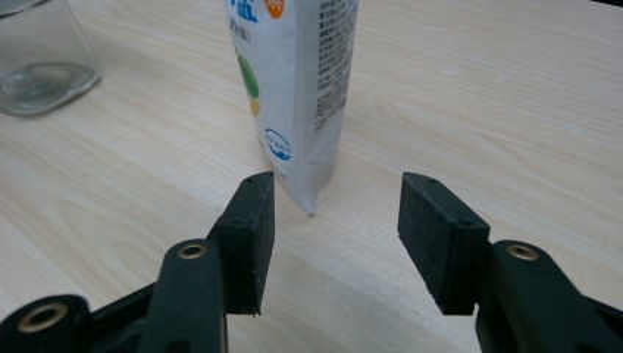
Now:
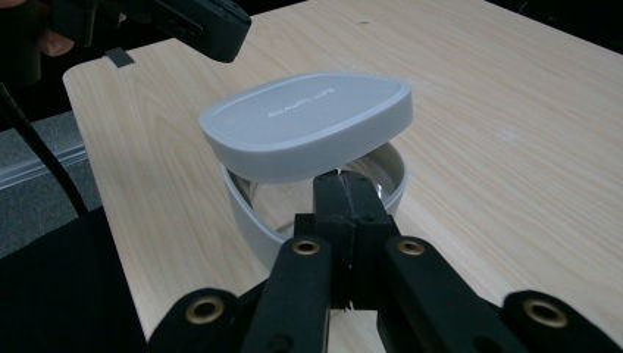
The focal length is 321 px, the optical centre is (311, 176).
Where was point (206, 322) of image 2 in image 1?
on the gripper
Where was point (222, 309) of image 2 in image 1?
on the gripper
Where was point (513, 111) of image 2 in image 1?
out of view
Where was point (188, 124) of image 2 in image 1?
out of view
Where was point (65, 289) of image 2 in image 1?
out of view
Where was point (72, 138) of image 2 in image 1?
out of view
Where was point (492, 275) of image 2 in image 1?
[211, 77]
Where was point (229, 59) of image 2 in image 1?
moved
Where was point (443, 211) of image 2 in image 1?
[175, 51]
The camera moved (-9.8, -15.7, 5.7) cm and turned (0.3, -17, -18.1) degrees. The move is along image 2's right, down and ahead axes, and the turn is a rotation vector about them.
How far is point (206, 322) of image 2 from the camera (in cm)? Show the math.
Same point in image 1: it moves with the camera, so can't triangulate
Estimated depth ≈ 5.3 cm
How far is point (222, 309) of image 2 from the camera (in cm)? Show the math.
Same point in image 1: it moves with the camera, so can't triangulate
Estimated depth ≈ 5.6 cm
